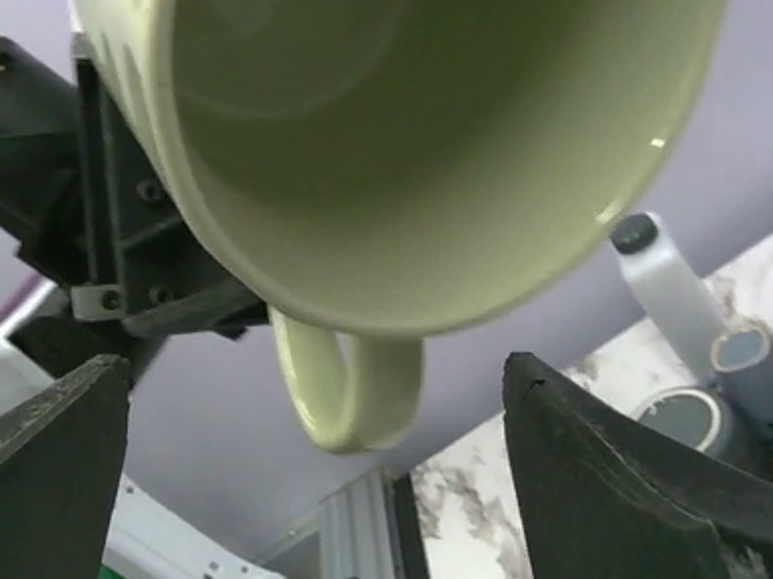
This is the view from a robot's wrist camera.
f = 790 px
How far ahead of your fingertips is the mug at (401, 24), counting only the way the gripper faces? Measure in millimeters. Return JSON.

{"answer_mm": 78}

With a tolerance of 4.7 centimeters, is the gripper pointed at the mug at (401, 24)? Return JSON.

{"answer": true}

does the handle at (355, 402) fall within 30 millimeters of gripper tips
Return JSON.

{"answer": true}

